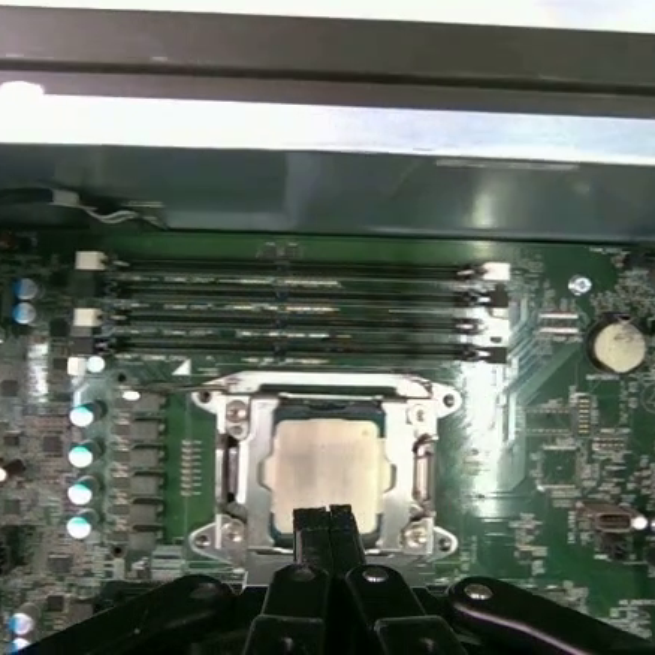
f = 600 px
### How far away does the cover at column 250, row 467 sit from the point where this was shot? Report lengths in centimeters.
~22.2 cm

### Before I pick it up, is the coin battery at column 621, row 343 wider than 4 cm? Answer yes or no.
No

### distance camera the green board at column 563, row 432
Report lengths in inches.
~9.2 in

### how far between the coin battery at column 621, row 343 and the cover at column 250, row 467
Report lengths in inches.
~5.9 in

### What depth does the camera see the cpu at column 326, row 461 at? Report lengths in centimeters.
~22.1 cm

